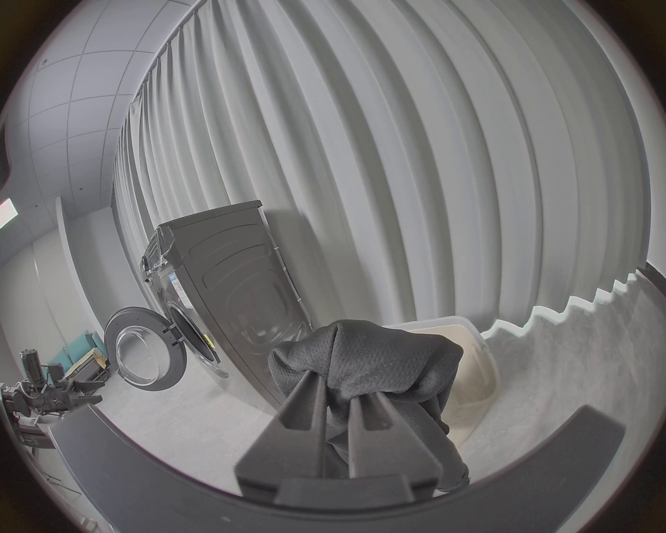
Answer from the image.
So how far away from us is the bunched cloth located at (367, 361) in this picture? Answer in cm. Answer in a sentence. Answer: The camera sees the bunched cloth located at (367, 361) at a depth of 6.8 cm.
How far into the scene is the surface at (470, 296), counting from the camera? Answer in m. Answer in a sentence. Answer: Relative to the camera, the surface at (470, 296) sits at a depth of 0.646 m.
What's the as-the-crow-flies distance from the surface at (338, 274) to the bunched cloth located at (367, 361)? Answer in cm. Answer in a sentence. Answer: The straight-line distance between the surface at (338, 274) and the bunched cloth located at (367, 361) is 72.9 cm.
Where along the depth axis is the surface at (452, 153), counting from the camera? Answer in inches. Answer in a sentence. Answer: The distance from the camera to the surface at (452, 153) is 19.1 in.
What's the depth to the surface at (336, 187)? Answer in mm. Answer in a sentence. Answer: Along the camera's viewing axis, the surface at (336, 187) is 728 mm out.
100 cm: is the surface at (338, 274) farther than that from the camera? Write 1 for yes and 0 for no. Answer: 0
